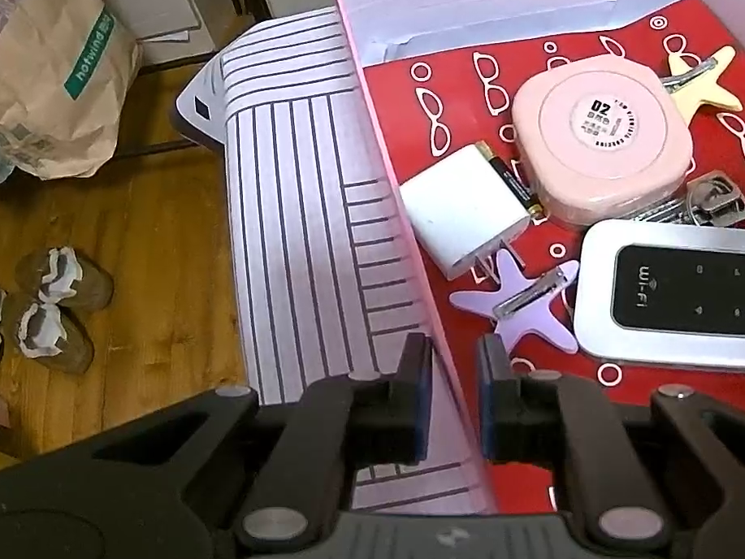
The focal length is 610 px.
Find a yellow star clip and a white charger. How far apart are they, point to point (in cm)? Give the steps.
Yellow star clip: pixel (700, 80), depth: about 27.7 cm
White charger: pixel (465, 207), depth: about 25.1 cm
Offset across the image: about 13.4 cm
Depth offset = 27.7 - 25.1 = 2.6 cm
Distance = sqrt(offset across the image^2 + depth offset^2) = sqrt(13.4^2 + 2.6^2) = 13.6 cm
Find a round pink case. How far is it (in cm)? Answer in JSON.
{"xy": [604, 128], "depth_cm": 25.8}
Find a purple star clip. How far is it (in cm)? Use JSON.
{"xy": [522, 309], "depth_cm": 23.8}
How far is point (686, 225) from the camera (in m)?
0.242
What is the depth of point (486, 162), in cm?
26.1
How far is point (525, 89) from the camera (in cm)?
26.9
